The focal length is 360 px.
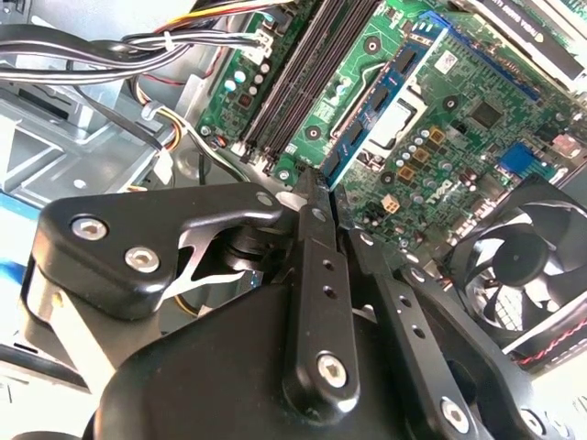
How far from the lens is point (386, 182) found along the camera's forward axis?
0.309 m

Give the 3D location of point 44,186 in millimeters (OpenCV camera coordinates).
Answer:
(-113, -14, 164)

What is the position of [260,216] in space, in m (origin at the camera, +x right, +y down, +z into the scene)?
(-0.010, 0.000, 0.111)

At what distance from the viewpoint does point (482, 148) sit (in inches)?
11.51

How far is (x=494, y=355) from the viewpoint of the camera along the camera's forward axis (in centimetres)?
9.6

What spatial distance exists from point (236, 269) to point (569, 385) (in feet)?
0.681

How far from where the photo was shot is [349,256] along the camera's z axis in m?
0.119

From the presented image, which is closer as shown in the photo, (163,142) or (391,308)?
(391,308)

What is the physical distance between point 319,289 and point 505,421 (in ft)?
0.166

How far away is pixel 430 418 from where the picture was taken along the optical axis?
0.064 meters

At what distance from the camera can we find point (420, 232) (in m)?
0.336

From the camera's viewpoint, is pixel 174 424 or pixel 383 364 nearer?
pixel 174 424

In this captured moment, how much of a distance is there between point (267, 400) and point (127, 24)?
286 millimetres

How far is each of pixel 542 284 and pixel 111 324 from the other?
9.09 inches

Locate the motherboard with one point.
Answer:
(459, 110)

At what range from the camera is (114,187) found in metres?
0.184

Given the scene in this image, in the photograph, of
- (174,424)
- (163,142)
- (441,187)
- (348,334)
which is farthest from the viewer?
(441,187)

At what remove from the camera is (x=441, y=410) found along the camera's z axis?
6.6 centimetres
